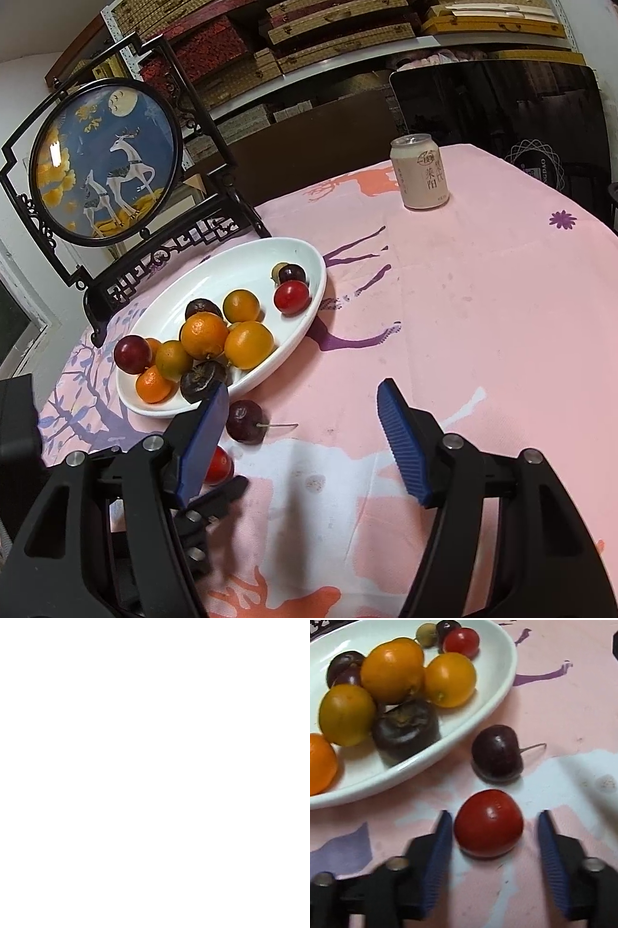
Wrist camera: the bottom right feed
The distance from the camera to the white oval plate near <494, 631> exceeds that to the dark cherry near <496, 752> by 66 millimeters.
From pixel <363, 693> to the white oval plate near <494, 631> it is 130 millimeters.
The camera sees pixel <526, 771> at a depth of 146 millimeters.
The distance from the camera to the red cherry tomato near <488, 829> is 103 millimeters.
